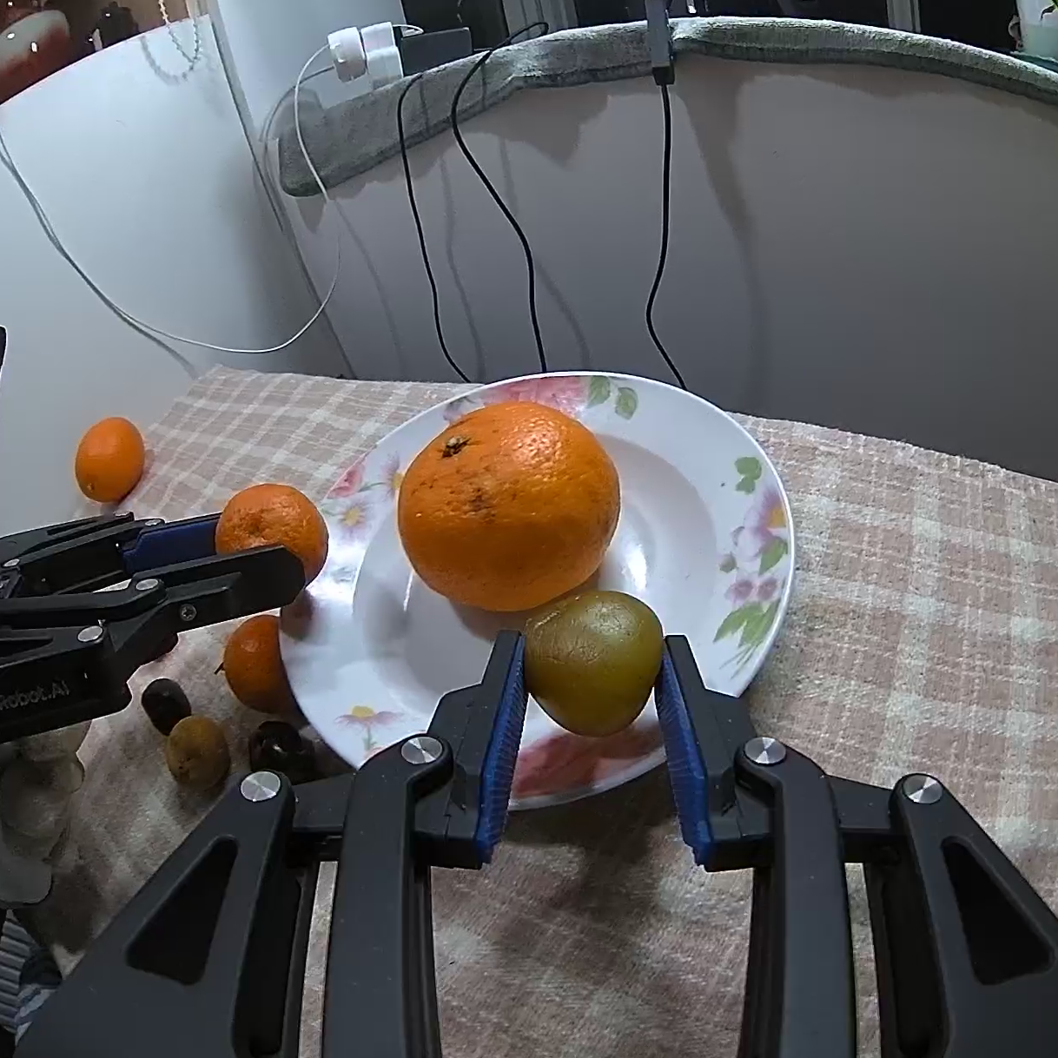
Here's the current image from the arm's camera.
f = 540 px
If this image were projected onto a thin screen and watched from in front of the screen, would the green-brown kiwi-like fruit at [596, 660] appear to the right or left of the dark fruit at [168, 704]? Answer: right
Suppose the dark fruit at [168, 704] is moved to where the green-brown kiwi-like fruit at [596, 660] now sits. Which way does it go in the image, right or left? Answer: right
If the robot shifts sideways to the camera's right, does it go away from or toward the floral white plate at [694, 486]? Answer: toward
